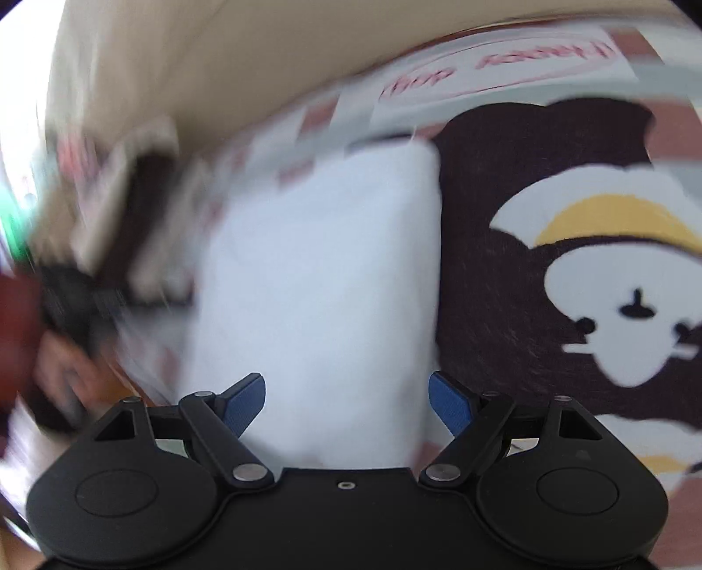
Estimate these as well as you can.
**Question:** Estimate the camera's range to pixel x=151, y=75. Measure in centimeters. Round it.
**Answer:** 45

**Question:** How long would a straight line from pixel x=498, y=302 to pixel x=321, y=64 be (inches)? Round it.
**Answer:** 18

